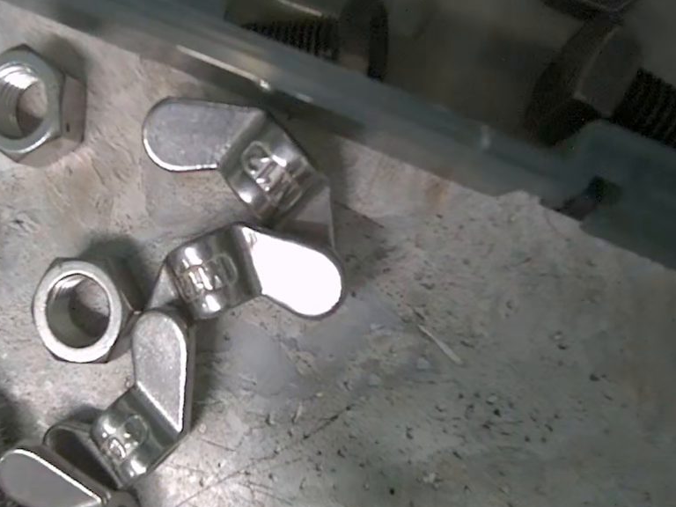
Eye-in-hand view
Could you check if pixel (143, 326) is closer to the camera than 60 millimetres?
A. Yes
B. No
B. No
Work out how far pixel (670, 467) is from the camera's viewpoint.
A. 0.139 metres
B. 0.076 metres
A. 0.139 metres
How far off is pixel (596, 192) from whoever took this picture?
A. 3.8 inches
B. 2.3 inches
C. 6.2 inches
A. 3.8 inches
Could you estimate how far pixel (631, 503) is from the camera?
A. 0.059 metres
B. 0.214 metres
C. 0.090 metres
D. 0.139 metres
D. 0.139 metres
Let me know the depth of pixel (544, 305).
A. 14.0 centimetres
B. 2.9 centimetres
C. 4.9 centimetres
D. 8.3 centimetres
A. 14.0 centimetres
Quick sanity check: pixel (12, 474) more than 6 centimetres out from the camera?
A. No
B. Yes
B. Yes
